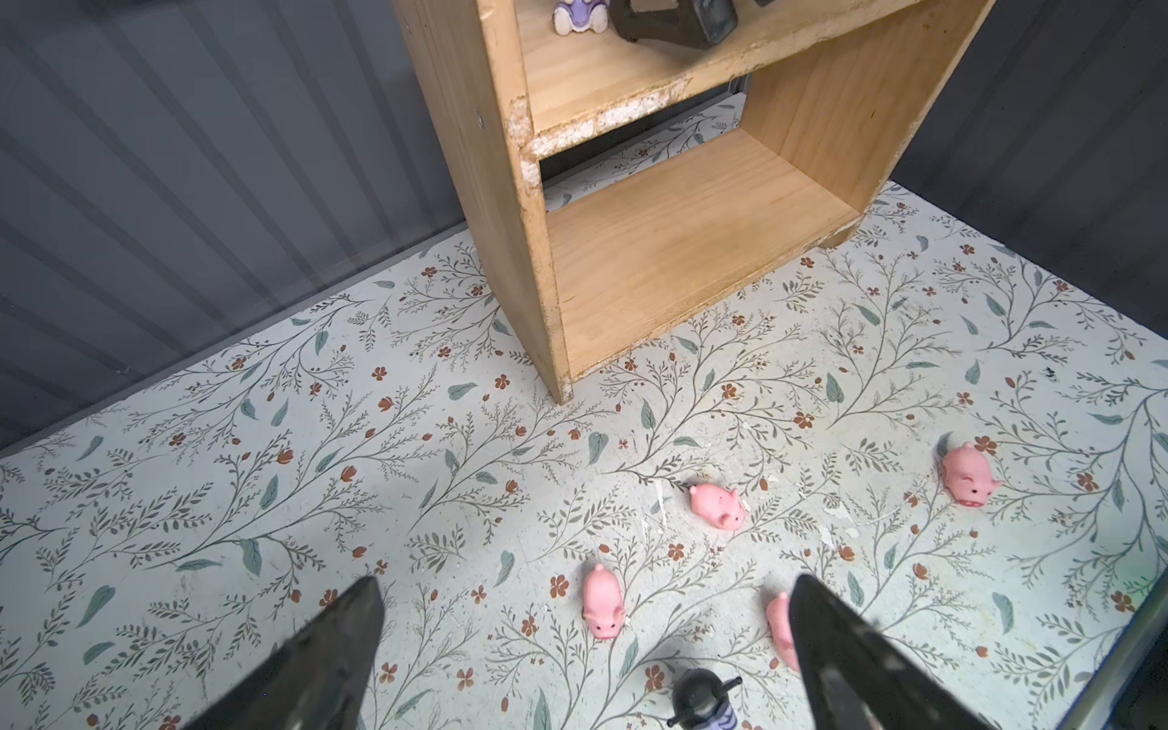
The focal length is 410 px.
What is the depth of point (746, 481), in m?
0.385
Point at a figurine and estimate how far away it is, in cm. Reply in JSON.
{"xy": [715, 503], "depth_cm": 35.2}
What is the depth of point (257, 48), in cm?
37.4
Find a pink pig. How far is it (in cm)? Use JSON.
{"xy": [971, 482], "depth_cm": 35.1}
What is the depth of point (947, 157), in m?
0.554
